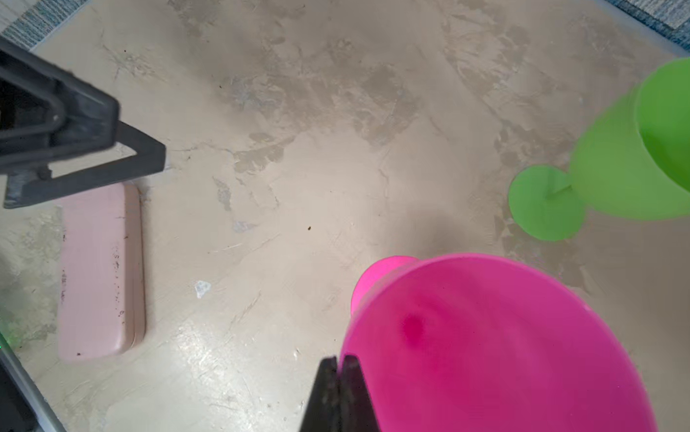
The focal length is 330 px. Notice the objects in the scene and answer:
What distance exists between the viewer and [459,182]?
356 millimetres

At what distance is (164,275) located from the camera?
351mm

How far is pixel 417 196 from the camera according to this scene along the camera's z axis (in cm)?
35.5

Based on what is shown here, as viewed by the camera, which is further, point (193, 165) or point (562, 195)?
point (193, 165)

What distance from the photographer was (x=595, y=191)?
9.19 inches

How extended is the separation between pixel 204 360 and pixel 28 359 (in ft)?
0.610

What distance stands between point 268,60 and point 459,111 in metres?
0.233

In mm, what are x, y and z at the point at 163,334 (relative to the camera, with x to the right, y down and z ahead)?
(-185, 111, 341)

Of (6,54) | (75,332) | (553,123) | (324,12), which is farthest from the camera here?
(324,12)

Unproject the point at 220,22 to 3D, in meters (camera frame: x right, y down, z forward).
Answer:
(-0.158, -0.230, 0.403)

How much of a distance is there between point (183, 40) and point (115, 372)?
35.8cm

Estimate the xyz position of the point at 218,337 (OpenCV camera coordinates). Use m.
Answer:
(-0.127, 0.113, 0.339)

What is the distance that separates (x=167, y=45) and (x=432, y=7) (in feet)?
1.096

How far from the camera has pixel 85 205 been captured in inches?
13.23

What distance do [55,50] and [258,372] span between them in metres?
0.454

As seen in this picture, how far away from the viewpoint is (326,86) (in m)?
0.381

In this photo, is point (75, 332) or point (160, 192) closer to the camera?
point (75, 332)

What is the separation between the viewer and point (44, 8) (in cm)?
44.5

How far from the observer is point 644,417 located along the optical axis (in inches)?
3.70

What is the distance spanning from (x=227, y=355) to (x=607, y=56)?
1.690ft

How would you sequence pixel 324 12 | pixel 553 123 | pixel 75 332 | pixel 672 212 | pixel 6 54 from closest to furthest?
1. pixel 6 54
2. pixel 672 212
3. pixel 75 332
4. pixel 553 123
5. pixel 324 12

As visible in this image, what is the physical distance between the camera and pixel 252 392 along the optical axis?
0.329 m

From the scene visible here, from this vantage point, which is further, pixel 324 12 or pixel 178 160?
pixel 324 12
